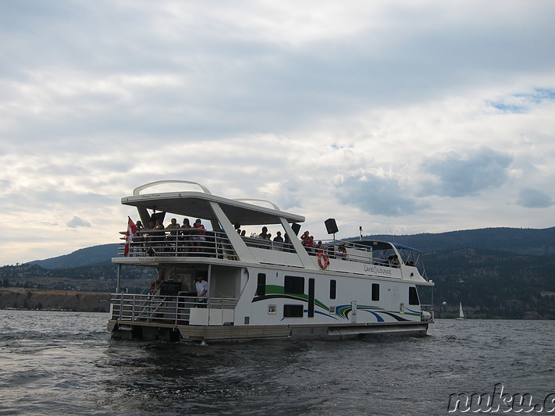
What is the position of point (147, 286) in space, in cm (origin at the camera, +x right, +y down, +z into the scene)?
(-478, 289, 2136)

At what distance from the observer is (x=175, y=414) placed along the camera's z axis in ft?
32.7

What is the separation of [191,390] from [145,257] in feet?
25.3

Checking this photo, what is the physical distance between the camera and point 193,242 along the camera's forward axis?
1885cm

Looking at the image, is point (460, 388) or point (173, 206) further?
point (173, 206)

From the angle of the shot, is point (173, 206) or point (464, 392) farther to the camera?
point (173, 206)

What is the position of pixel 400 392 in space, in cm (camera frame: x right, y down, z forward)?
(276, 415, 1297)

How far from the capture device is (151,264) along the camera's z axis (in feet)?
64.8

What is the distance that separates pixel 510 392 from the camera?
13.8m

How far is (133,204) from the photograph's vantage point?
2049 cm

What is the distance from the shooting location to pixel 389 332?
2718cm

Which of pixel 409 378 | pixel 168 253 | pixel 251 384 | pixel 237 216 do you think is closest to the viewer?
pixel 251 384

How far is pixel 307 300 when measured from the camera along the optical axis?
22.2 metres

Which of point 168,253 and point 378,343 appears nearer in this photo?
point 168,253

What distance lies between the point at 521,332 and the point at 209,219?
34.7m

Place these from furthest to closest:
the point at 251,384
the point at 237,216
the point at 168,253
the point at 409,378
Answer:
the point at 237,216
the point at 168,253
the point at 409,378
the point at 251,384

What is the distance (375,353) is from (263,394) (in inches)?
369

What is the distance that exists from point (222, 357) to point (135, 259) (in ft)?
16.9

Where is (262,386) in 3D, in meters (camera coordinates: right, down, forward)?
(-0.32, 3.91, 12.66)

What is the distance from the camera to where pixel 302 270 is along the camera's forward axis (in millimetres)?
21939

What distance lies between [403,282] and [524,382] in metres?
13.4

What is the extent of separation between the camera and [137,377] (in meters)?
13.0

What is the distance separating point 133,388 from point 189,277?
9.23 m
